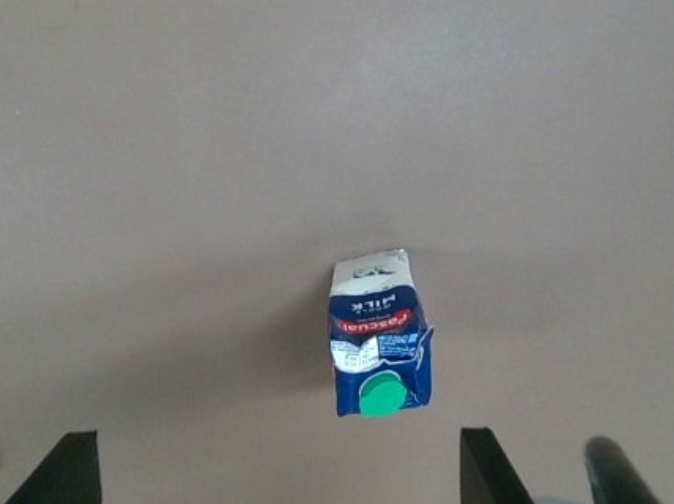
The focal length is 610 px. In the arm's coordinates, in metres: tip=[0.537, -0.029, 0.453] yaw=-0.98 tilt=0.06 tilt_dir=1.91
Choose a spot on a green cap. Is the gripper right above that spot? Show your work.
Green cap: pixel (382, 395)
Going straight down, the gripper lands at: (331, 230)
Gap right in the image ≈ 0.041 m
Gap up in the image ≈ -0.092 m
Image right, in the arm's axes = (cos(yaw), sin(yaw)) = (cos(-0.98), sin(-0.98)) = (0.557, -0.830)
Image up, in the arm's axes = (-sin(yaw), cos(yaw)) = (0.830, 0.557)
Move = gap right × image right + gap up × image up = 0.041 × (0.557, -0.830) + (-0.092) × (0.830, 0.557) = (-0.054, -0.085) m
New position = tip + move = (0.537, -0.029) + (-0.054, -0.085) = (0.483, -0.114) m
Length of the move = √((-0.054)² + (-0.085)²) = 0.101 m
Lined up (within 0.02 m)? 0.101 ≥ 0.02, so no
